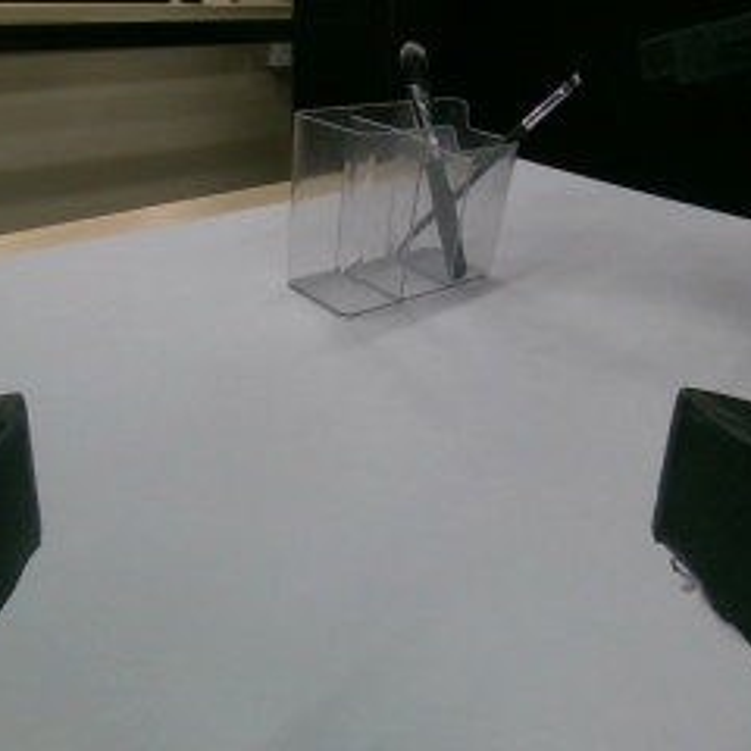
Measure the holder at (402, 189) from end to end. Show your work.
True span ≈ 12.2 cm
Endpoints: (402, 101), (402, 298)
Span in pixels = 298 - 101 = 197 px
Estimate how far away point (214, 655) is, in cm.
19.3
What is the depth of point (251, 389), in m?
0.313
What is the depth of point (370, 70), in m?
1.260
